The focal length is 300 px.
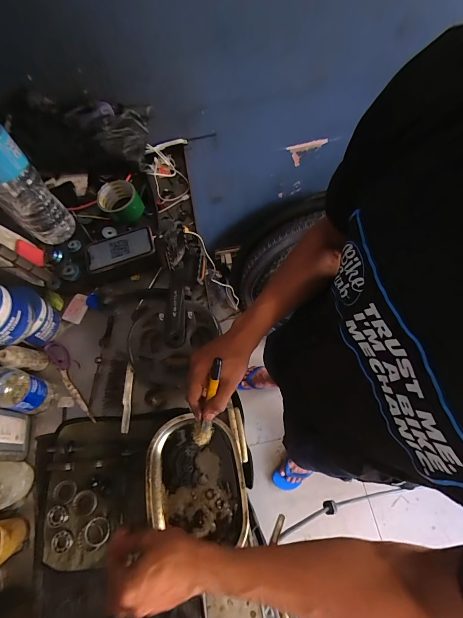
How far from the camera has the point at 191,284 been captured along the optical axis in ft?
2.145

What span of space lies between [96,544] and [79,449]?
147mm

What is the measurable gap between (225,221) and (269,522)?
1220 mm

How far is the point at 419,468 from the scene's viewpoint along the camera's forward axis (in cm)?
25.4

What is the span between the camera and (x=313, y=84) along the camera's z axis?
812 mm

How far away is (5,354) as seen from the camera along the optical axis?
51.1cm

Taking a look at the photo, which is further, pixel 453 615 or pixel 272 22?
pixel 272 22

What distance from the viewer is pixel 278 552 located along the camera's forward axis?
1.121 ft

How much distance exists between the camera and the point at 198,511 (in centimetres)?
48.0

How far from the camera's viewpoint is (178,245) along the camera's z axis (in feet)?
1.999

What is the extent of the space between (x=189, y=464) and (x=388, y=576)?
0.315m

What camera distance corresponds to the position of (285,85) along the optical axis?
0.758m

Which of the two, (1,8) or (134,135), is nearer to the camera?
(1,8)

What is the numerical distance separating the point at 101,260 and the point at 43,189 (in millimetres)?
182

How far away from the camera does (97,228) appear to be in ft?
2.284

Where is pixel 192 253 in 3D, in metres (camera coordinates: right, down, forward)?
(-0.086, -0.123, 0.664)

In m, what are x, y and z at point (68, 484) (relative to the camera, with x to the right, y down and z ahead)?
(-0.275, 0.296, 0.504)

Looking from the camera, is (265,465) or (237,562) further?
(265,465)

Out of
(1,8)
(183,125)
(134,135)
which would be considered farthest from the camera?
(183,125)

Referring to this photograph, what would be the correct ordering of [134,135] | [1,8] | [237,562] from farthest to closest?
[134,135] → [1,8] → [237,562]

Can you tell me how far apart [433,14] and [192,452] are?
47.25 inches

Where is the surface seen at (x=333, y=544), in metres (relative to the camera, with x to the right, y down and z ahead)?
(0.118, 0.271, 0.345)

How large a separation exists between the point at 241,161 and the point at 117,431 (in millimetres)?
857
